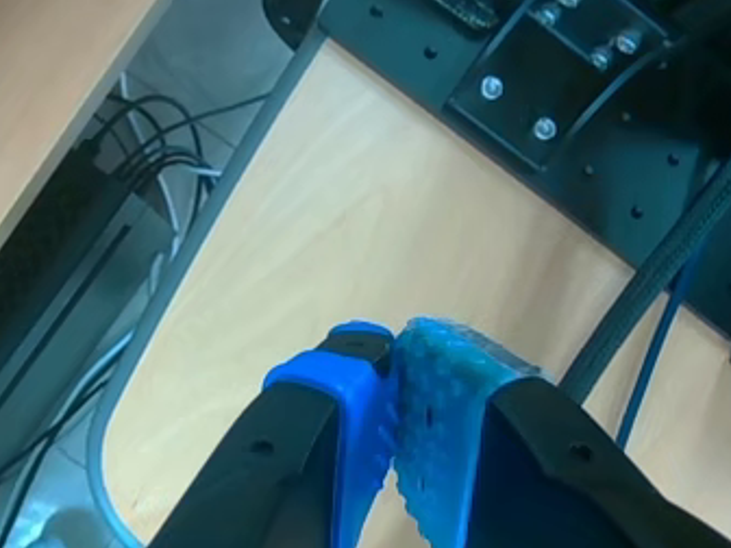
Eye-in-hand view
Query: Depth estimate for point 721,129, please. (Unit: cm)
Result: about 40.3 centimeters
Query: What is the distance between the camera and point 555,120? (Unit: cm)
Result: about 38.7 centimeters
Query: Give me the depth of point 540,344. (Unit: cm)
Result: about 41.3 centimeters
